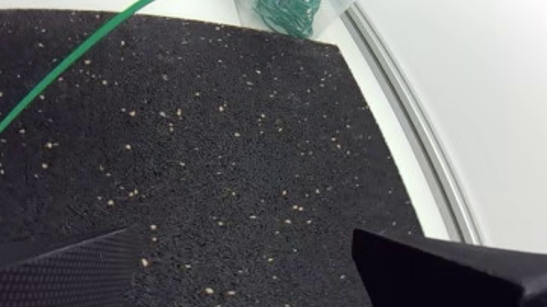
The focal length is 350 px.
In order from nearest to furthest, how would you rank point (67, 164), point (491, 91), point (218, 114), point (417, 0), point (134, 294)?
1. point (134, 294)
2. point (67, 164)
3. point (218, 114)
4. point (491, 91)
5. point (417, 0)

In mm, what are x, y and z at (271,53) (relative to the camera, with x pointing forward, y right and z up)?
(476, -1, 142)

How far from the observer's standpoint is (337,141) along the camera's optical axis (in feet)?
1.452

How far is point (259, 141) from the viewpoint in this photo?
15.06 inches

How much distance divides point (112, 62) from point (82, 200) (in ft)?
0.545

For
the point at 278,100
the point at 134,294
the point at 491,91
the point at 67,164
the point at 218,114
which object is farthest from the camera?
the point at 491,91

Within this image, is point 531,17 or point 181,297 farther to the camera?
point 531,17

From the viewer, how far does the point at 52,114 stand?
28.1 cm

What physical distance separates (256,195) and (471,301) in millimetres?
296

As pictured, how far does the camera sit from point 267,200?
0.347 m

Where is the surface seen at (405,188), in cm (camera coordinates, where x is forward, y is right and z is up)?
(46.1, 18.6, -4.9)

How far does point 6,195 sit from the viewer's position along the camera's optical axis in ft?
0.738

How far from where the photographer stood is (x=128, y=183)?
0.944ft

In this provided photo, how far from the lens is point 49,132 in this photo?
0.271m

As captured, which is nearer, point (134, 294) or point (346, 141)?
point (134, 294)

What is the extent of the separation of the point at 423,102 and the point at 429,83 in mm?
35

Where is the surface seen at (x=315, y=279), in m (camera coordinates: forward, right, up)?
(0.325, 0.043, -0.125)

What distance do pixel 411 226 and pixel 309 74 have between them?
25.7 centimetres

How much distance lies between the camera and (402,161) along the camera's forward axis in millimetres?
513

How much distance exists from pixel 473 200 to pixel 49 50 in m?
0.632

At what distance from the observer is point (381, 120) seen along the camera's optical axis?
543 millimetres

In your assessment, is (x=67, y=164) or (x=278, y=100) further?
(x=278, y=100)

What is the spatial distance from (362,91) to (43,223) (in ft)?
1.643
